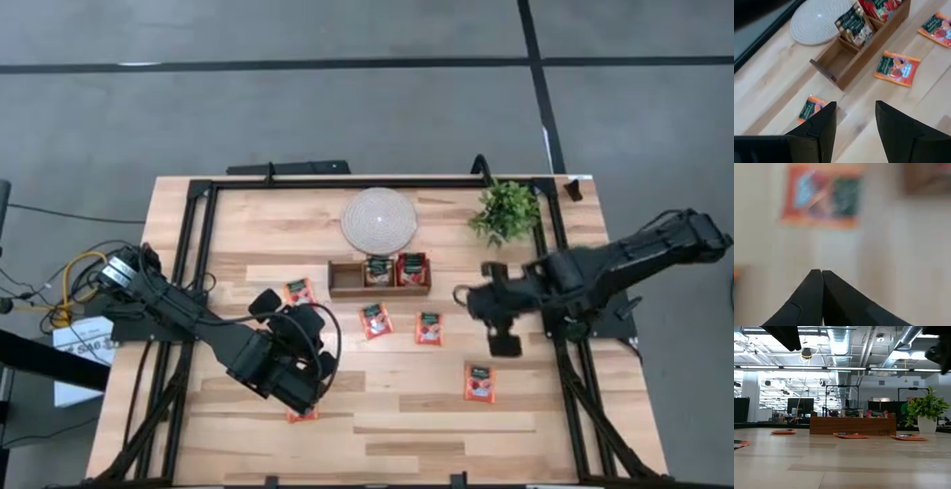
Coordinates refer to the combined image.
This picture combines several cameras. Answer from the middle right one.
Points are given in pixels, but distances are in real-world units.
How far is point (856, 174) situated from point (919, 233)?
0.090 m

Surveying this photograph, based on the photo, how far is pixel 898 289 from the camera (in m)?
0.267

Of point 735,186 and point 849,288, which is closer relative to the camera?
point 849,288

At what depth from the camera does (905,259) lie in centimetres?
27.1

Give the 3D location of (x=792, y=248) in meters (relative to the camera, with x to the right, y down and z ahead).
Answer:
(-0.052, 0.004, 0.249)

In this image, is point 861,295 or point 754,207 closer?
point 861,295

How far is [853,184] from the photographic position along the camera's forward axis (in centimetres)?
26.2

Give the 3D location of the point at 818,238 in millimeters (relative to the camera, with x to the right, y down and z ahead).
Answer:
(-25, -6, 254)

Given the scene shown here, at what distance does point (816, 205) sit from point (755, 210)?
0.063 meters

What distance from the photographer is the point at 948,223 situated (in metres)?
0.281

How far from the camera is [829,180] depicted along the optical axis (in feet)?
0.842

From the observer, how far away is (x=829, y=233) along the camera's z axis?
257mm

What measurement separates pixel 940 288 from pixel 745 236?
0.680 ft

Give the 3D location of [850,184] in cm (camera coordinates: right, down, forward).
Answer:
(0.7, -6.3, 26.1)

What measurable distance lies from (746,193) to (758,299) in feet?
0.361

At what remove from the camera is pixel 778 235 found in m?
0.247

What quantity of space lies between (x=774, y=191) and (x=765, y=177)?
0.72 inches

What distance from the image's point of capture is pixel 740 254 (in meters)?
0.239

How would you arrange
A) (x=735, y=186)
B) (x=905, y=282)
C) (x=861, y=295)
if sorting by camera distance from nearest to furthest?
(x=861, y=295) → (x=735, y=186) → (x=905, y=282)

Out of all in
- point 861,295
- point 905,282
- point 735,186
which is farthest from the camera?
point 905,282

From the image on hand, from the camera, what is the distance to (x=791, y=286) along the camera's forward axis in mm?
247

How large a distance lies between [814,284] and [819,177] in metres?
0.186

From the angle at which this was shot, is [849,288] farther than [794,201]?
No
